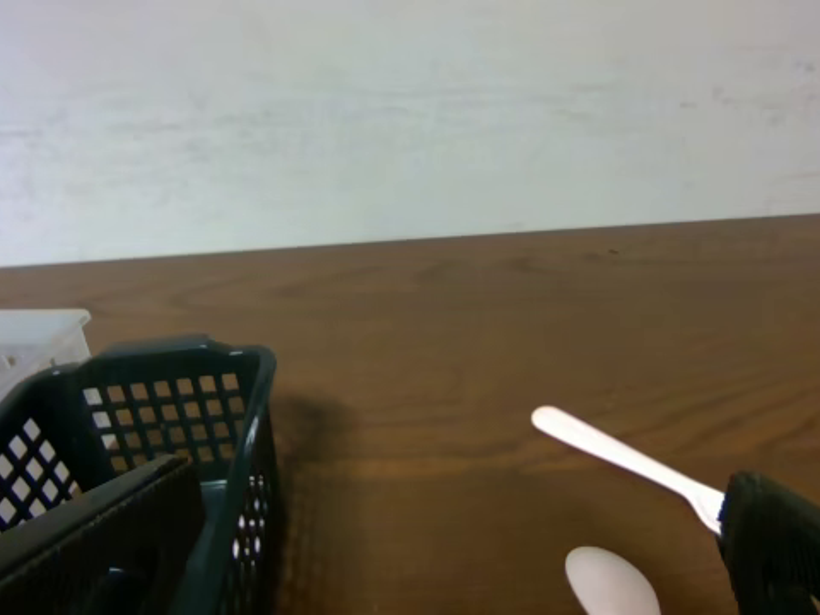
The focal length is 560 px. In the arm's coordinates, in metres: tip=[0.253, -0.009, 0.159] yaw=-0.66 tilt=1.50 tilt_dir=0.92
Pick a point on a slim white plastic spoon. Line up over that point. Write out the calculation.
Slim white plastic spoon: at (554, 421)
Spot straight below the gripper: below the image
Offset right in the image ≈ 0.044 m
Offset up in the image ≈ 0.210 m
Image right, in the arm's axes = (cos(yaw), sin(yaw)) = (cos(-0.66), sin(-0.66)) = (0.790, -0.613)
Image up, in the arm's axes = (-sin(yaw), cos(yaw)) = (0.613, 0.790)
Move = offset right · image right + offset up · image up = 0.044 · (0.790, -0.613) + 0.210 · (0.613, 0.790) = (0.163, 0.139) m
New position = tip + move = (0.253, -0.009) + (0.163, 0.139) = (0.416, 0.130) m
Distance to move = √(0.163² + 0.139²) = 0.214 m
Lined up already (within 0.02 m)? 0.214 ≥ 0.02, so no
